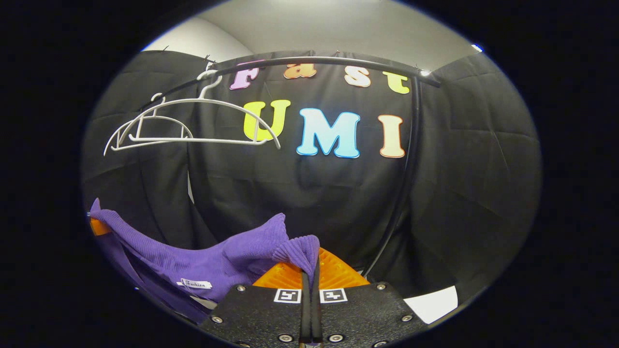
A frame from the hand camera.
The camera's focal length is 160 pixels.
What distance is the spot at x=285, y=165 from the camera at? Answer in mm.
roughly 926 mm

Estimate the camera's range to the spot at x=300, y=282. Answer in mm.
roughly 83 mm

please estimate depth for the spot at x=196, y=237
Answer in mm.
roughly 907 mm

Determine whether the spot at x=367, y=252 is located at a distance greater than 2000 mm from the camera.
nope

Is the spot at x=297, y=264 less than 260 mm from the camera?
yep

what depth is the spot at x=282, y=104 at
Answer in mm.
roughly 963 mm

Range to the spot at x=395, y=281? Answer in mm.
roughly 743 mm

Roughly how far is the spot at x=285, y=165 from the spot at x=282, y=104 in the actual scene? Answer in mm.
roughly 499 mm

